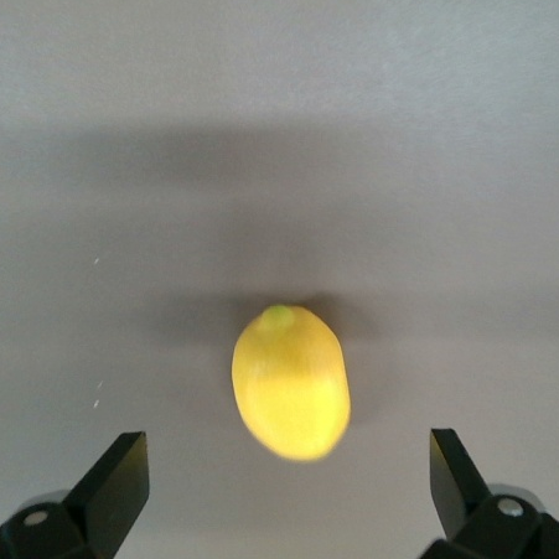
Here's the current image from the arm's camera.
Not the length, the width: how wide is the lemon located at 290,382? 0.06 m.
